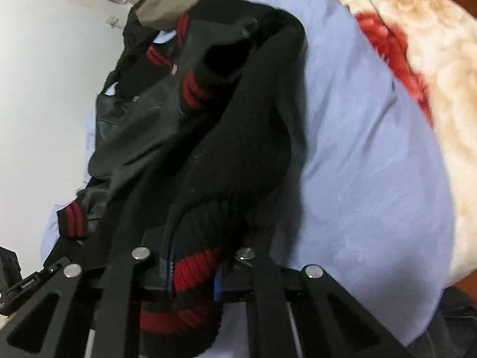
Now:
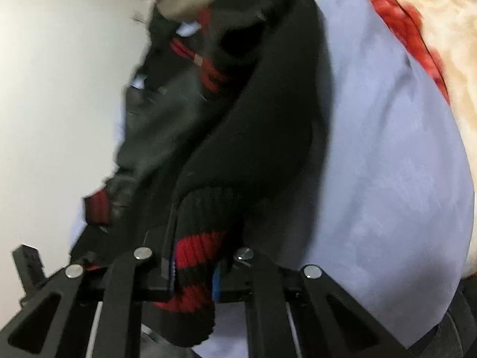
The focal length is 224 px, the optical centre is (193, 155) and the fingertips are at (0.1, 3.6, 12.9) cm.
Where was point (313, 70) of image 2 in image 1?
[295, 90]
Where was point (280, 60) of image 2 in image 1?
[262, 82]
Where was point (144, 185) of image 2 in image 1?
[121, 196]
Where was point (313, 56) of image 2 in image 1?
[296, 75]
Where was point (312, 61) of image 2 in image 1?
[294, 80]
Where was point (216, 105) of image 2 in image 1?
[195, 121]
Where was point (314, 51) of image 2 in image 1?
[297, 71]
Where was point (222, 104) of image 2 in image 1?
[201, 120]
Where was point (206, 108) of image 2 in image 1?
[184, 124]
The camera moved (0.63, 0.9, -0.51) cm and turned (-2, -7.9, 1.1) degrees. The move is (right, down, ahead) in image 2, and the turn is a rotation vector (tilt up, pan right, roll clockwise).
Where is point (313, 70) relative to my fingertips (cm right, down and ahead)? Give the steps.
In image 1: (295, 90)
Lens distortion: too large to triangulate
Estimated depth ≈ 13.5 cm
Right of the camera ≈ 8.6 cm
Down from the camera ≈ -6.1 cm
From the fingertips = (right, down, depth) − fingertips = (8.6, -6.1, 13.5) − (0.1, 3.6, 12.9) = (8.5, -9.7, 0.6) cm
Would closing now pinch that exact spot? no
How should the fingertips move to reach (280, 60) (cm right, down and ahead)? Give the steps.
In image 1: (262, 82)
Lens distortion: too large to triangulate
Estimated depth ≈ 13.1 cm
Right of the camera ≈ 5.8 cm
Down from the camera ≈ -6.3 cm
From the fingertips = (right, down, depth) − fingertips = (5.8, -6.3, 13.1) − (0.1, 3.6, 12.9) = (5.7, -9.9, 0.2) cm
Would closing now pinch that exact spot? no
